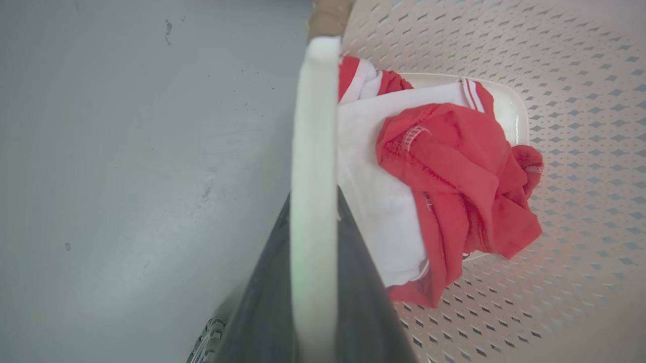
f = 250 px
In this photo, does the point at 156,297 lie less than 6.9 inches from the point the shot was taken from?

no

How far is the point at 193,49 from where the picture was taken? No need to be exact. Don't use digits.

twelve inches

Say how far the point at 156,297 is from the point at 193,49. No need to be exact. Don't use digits.

twelve inches

